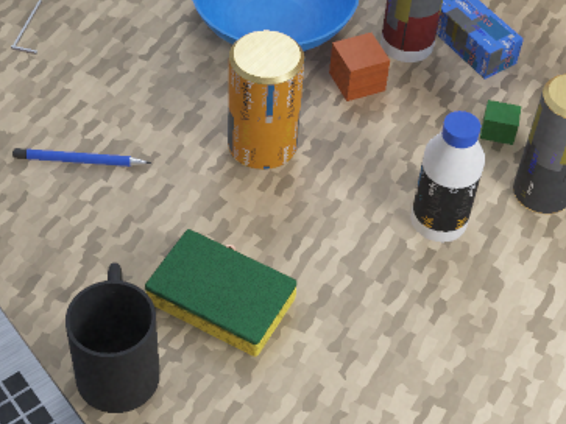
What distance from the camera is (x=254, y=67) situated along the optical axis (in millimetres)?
991

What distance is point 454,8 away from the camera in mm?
1176

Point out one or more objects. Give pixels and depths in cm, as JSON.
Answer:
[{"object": "bottle", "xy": [449, 180], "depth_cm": 97.1}, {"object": "sponge", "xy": [222, 292], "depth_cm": 96.4}, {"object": "can", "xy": [264, 98], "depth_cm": 100.0}, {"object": "block", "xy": [359, 66], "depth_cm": 111.0}]

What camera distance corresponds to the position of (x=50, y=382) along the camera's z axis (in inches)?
36.18

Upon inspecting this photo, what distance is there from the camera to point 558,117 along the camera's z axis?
0.964 m

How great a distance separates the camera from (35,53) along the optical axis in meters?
1.158

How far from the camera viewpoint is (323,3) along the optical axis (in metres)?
1.210

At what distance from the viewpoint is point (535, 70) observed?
1.177m

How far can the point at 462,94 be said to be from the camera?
1.152 m
